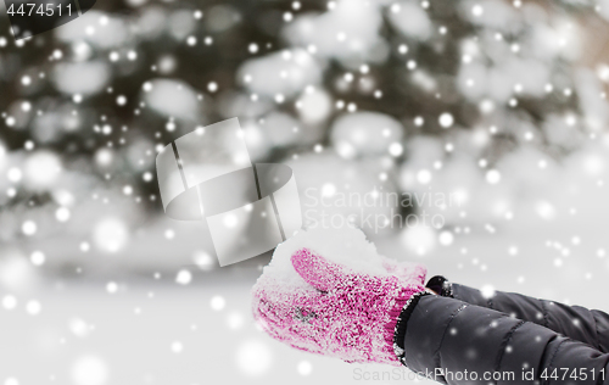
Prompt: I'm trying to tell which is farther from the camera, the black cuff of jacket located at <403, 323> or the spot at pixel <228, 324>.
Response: spot at pixel <228, 324>

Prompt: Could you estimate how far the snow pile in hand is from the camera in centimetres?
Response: 79.5

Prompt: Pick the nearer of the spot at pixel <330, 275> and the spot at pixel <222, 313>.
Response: spot at pixel <330, 275>

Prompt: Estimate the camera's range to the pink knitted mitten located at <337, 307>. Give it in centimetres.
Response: 72.4

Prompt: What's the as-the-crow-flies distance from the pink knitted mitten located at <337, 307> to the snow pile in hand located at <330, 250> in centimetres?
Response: 9.4

